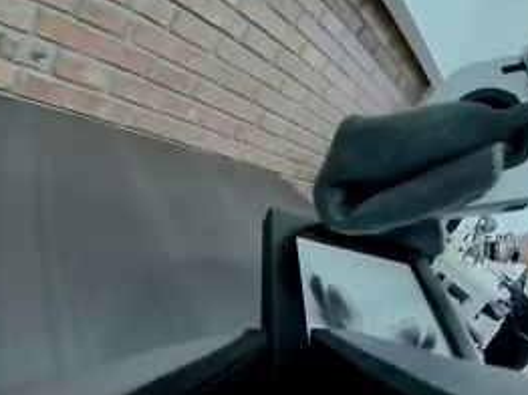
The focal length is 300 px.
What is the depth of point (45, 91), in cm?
49.4
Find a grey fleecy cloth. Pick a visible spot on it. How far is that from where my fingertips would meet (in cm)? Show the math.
Where the fingertips would meet: at (316, 324), depth ≈ 11.0 cm
Grey fleecy cloth: at (393, 172), depth ≈ 16.1 cm
Ahead = object depth - fingertip depth = 16.1 - 11.0 = 5.1 cm
Right of the fingertips ≈ 4.6 cm
Down from the fingertips ≈ -6.0 cm
Straight-line distance = sqrt(ahead^2 + right^2 + down^2) = sqrt(5.1^2 + 4.6^2 + (-6.0)^2) = 9.1 cm
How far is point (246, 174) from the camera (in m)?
0.862
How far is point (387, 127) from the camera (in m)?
0.159
